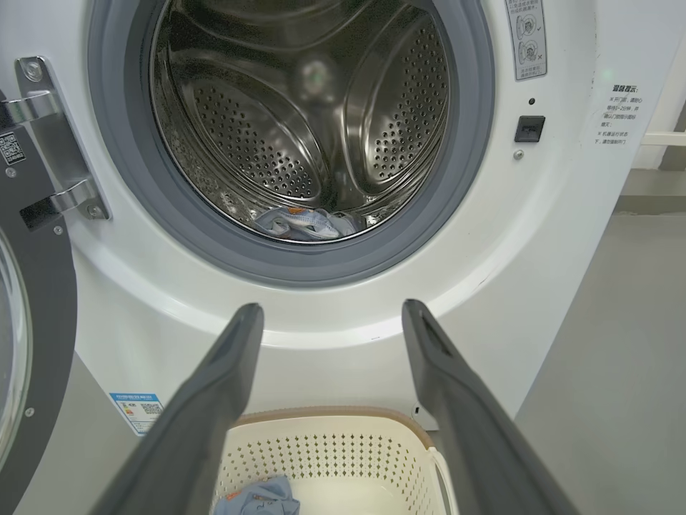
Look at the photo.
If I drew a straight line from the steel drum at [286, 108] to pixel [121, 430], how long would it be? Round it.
Around 57 centimetres.
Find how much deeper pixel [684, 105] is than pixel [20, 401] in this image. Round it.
85 centimetres farther.
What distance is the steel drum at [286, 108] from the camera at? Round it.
It's roughly 58 centimetres from the lens.
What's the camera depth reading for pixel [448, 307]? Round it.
Around 38 centimetres.
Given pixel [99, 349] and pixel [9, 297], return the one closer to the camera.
It looks like pixel [9, 297] is nearer.
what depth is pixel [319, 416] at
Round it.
Around 44 centimetres.
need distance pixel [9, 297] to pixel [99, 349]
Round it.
Somewhere around 19 centimetres.
